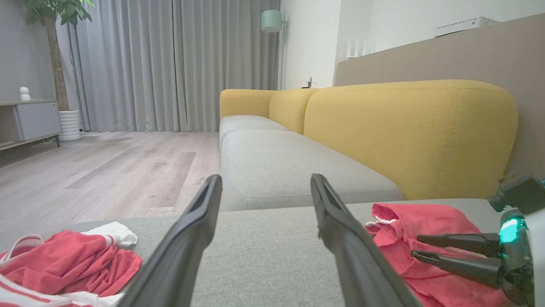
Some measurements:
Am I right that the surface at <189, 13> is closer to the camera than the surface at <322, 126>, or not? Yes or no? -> No
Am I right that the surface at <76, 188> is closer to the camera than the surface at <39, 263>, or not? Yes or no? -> No
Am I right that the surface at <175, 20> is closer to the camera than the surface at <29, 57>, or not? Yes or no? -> No
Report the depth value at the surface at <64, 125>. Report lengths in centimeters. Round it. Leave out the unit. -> 246
